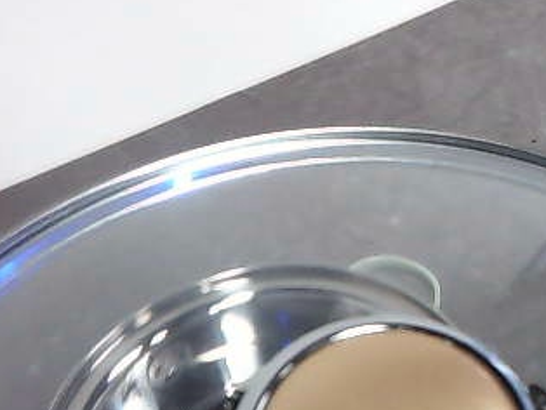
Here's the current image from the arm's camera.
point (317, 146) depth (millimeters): 201
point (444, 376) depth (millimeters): 103
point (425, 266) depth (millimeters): 188
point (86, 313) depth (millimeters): 184
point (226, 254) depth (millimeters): 191
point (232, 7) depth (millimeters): 872
